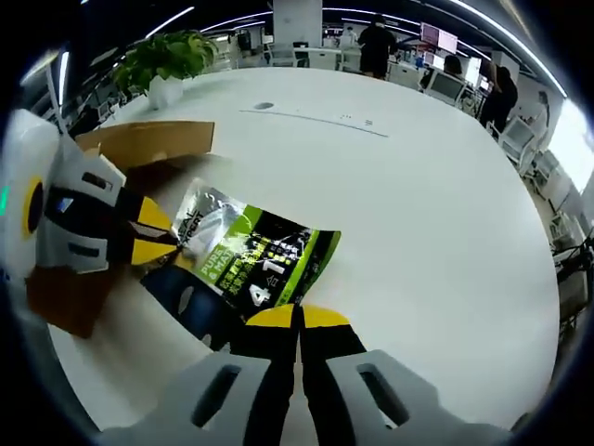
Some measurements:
(1) Estimate depth: the white table located at column 436, row 203. (Unit: inches) Number only.
Solution: 7.2
(2) Estimate how far the box located at column 139, row 149 lies from the spot at pixel column 165, row 231 in the physical scene. (Unit: inches) Number only.
Solution: 3.2
(3) is the spot at pixel column 405, row 234 nearer to camera compared to the spot at pixel column 246, row 268
Return a boolean.
Solution: false
(4) How far does the spot at pixel column 368, row 177 lie from the point of view of this shot in inches? Number only.
Solution: 8.2
(5) What's the distance from my viewpoint to the box located at column 139, row 149 in inches? Number only.
Solution: 5.0
(6) Q: distance between the white table located at column 436, row 203 and the spot at pixel column 405, row 234 in inches? Number only.
Solution: 2.8
(7) How far into the scene is the spot at pixel column 165, row 231, counting from the camera in inches? Number only.
Solution: 5.5
(8) Tell me how far into the scene the spot at pixel column 269, row 273 sits, measured from the camera. (Unit: inches) Number only.
Solution: 5.4
